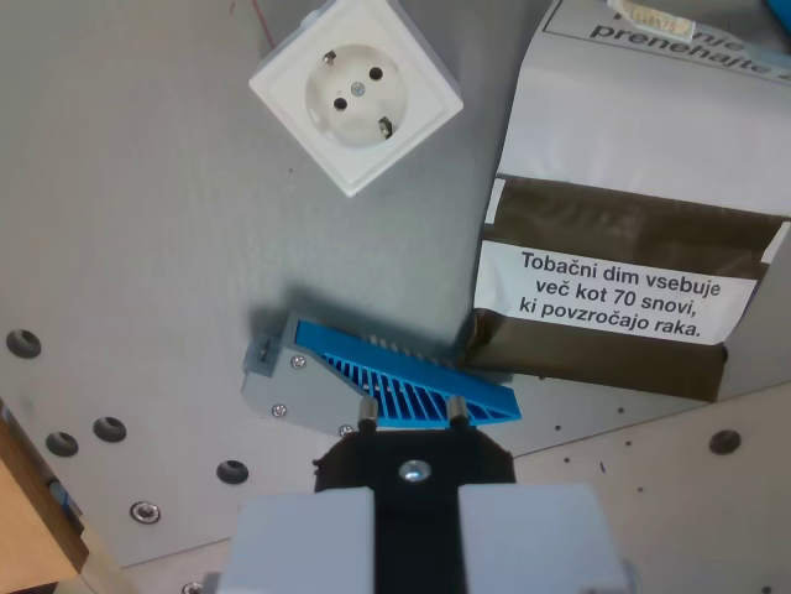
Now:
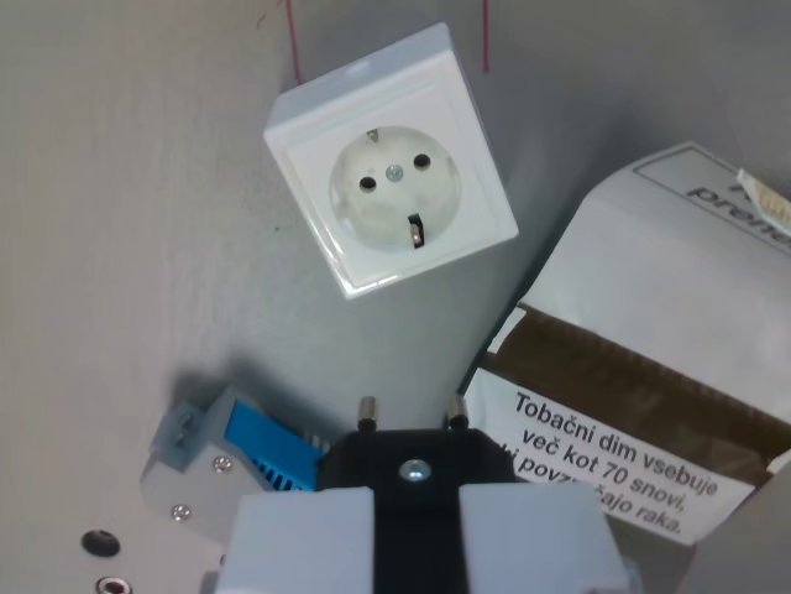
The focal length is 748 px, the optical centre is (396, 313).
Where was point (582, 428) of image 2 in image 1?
[585, 267]
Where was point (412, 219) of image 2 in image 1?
[381, 121]
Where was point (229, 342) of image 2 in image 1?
[281, 274]
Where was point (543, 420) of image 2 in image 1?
[549, 269]
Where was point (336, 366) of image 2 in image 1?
[370, 272]
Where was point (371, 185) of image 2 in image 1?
[343, 104]
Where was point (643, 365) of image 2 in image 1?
[618, 198]
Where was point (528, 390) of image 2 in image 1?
[530, 248]
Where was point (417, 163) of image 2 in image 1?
[373, 77]
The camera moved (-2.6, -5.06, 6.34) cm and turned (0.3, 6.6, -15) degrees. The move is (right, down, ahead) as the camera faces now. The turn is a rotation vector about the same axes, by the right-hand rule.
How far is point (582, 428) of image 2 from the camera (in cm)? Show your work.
In image 1: (585, 267)
Lens distortion: small
Corrected for the turn = (585, 267) rotated by (-0.3, -6.6, 15) degrees = (501, 310)
Disparity in y = 310 − 428 = -118 px
Pixels from centre = 310 − 313 = -3 px
Depth = (focal length × move down − pixels from centre × move ahead) ÷ disparity = (748 × (-5.06) − (-3) × 6.34) ÷ (-118) = (-3784.88 − (-19.02)) ÷ (-118) = -3765.86 ÷ (-118) = 31.9 cm
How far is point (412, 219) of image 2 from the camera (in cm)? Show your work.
In image 1: (381, 121)
Lens distortion: small
Corrected for the turn = (381, 121) rotated by (-0.3, -6.6, 15) degrees = (345, 116)
Disparity in y = 116 − 219 = -103 px
Pixels from centre = 116 − 313 = -197 px
Depth = (focal length × move down − pixels from centre × move ahead) ÷ disparity = (748 × (-5.06) − (-197) × 6.34) ÷ (-103) = (-3784.88 − (-1248.98)) ÷ (-103) = -2535.9 ÷ (-103) = 24.6 cm
